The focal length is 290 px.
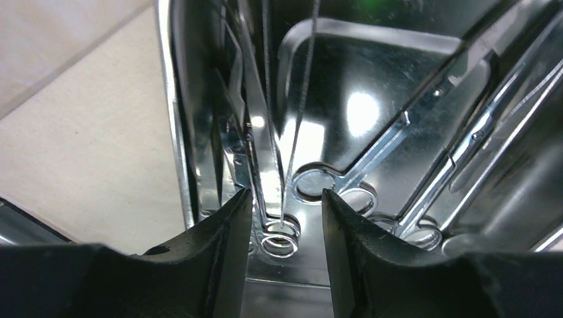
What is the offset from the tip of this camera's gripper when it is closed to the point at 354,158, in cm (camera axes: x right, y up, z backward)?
(3.7, 2.0, -0.5)

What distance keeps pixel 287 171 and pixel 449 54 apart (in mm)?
94

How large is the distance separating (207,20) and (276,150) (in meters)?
0.069

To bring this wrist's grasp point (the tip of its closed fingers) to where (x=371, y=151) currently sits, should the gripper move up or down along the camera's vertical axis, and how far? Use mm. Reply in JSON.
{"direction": "up", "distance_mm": 23}

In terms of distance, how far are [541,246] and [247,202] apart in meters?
0.198

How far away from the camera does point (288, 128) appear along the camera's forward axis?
14.3cm

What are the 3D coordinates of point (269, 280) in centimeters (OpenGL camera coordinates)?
(-1.3, -9.8, -23.1)

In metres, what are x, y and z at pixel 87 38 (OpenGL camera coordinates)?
(-0.085, 0.051, -0.121)

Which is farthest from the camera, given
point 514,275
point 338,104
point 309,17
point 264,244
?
point 264,244

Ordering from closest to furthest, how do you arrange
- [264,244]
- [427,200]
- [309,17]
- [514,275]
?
[514,275] < [309,17] < [427,200] < [264,244]

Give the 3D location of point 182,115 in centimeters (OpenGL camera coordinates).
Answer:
(-4.9, 2.0, -13.4)

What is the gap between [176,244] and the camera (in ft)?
0.259

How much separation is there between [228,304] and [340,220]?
0.045 metres

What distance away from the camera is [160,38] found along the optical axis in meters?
0.120

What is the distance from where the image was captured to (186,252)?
0.071 meters

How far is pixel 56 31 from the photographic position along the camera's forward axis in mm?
120

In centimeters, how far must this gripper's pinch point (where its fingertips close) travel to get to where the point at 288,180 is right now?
1.7

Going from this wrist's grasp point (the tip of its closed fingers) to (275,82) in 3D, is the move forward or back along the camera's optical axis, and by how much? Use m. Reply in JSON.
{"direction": "back", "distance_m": 0.021}

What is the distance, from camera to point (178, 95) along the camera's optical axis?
0.127 meters

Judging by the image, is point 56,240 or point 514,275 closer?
point 514,275

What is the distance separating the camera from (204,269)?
6.2 centimetres

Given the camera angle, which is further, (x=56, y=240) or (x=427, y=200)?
(x=56, y=240)

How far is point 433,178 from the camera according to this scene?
159 mm

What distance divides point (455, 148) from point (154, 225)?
7.45 inches

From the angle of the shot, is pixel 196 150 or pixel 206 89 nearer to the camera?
pixel 206 89

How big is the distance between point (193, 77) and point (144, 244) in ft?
0.472

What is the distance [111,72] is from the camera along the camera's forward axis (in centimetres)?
13.0
